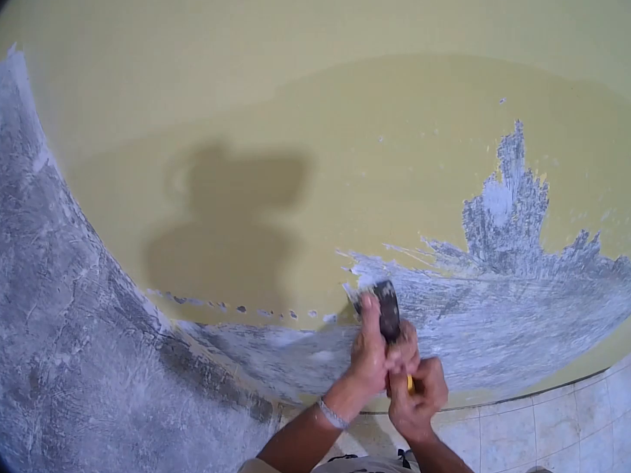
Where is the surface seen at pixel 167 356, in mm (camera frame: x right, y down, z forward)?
(-378, 298, 544)

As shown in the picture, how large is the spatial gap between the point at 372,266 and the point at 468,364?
0.499 meters

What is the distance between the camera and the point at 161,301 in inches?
19.49

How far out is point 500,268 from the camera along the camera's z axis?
0.898 feet

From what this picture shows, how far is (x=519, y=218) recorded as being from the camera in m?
0.216

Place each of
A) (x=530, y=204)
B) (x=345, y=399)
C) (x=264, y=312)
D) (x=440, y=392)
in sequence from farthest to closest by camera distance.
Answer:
1. (x=264, y=312)
2. (x=345, y=399)
3. (x=440, y=392)
4. (x=530, y=204)

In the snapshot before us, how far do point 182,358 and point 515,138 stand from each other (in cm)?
80.3

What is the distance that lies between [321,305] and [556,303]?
16.86 inches

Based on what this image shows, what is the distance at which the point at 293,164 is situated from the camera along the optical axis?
0.730ft

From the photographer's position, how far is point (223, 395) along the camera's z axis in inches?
30.22

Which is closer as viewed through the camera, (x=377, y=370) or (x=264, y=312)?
(x=377, y=370)

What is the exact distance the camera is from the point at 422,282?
311mm

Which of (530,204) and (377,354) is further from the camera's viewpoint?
(377,354)

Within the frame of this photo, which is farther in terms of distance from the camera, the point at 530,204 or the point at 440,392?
the point at 440,392

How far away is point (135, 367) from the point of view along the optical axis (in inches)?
16.91

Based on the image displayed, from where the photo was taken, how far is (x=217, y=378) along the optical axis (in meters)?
0.750

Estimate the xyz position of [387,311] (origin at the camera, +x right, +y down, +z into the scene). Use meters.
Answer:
(0.090, 0.096, 0.320)

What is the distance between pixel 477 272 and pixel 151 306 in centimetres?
63.1

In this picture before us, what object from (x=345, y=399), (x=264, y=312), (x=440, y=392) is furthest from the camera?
(x=264, y=312)

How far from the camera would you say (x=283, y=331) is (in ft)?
1.564

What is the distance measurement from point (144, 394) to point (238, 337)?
0.945ft

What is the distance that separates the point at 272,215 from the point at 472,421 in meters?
1.676

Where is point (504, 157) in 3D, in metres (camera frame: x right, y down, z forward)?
(0.159, -0.068, 0.176)
